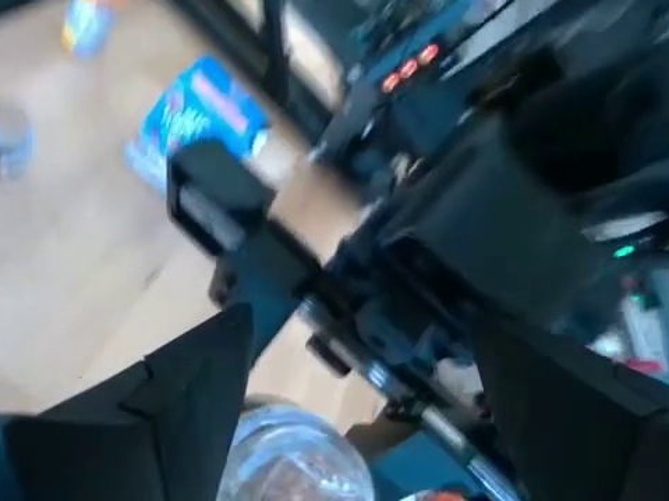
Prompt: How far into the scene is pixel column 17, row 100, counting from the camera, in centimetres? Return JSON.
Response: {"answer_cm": 36.2}

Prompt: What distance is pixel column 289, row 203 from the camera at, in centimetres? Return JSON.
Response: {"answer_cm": 53.2}

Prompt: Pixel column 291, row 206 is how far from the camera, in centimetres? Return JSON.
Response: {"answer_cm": 53.4}

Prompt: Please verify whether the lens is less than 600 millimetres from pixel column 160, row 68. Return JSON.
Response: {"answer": true}

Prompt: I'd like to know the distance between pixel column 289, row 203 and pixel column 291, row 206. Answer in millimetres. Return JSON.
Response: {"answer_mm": 5}

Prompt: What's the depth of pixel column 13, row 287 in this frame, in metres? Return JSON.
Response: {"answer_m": 0.317}

